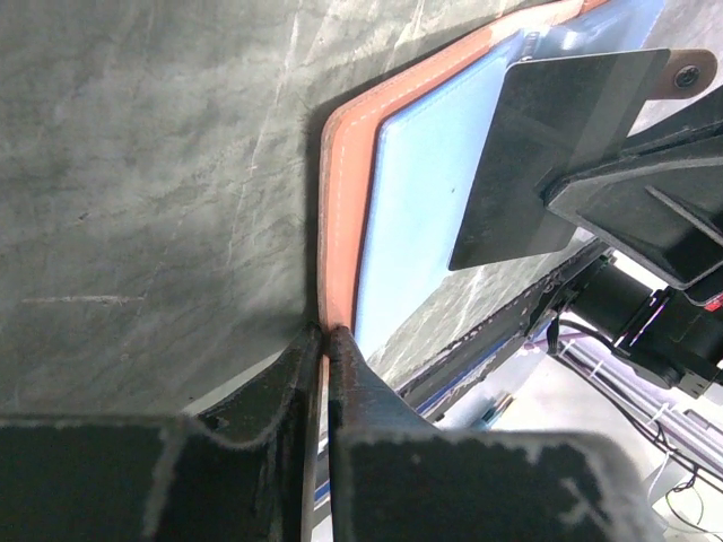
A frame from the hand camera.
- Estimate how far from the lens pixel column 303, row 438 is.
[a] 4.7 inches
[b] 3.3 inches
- [b] 3.3 inches
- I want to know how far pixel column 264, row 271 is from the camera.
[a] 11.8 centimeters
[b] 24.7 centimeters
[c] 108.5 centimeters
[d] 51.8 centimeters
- [a] 11.8 centimeters
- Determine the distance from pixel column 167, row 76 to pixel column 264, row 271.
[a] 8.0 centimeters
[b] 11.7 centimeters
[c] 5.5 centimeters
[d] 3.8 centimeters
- [c] 5.5 centimeters
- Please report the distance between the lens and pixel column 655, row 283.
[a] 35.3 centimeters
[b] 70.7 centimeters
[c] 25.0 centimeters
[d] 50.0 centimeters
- [d] 50.0 centimeters
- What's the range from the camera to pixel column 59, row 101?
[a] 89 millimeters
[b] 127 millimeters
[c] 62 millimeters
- [c] 62 millimeters
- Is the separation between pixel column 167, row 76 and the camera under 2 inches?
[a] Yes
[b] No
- [b] No
